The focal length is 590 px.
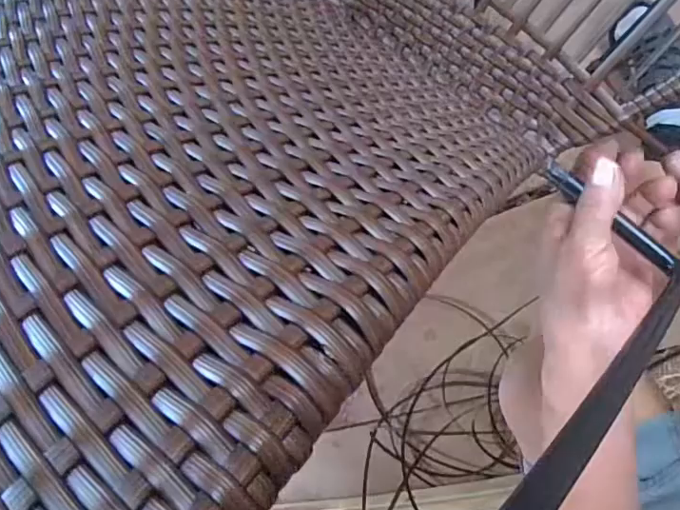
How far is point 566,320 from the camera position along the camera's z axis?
296 mm

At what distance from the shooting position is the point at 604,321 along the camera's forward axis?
0.294 meters

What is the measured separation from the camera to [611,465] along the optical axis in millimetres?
294

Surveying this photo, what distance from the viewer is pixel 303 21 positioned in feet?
1.116

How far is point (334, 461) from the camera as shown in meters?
1.174

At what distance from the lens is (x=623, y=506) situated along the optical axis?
28.7cm
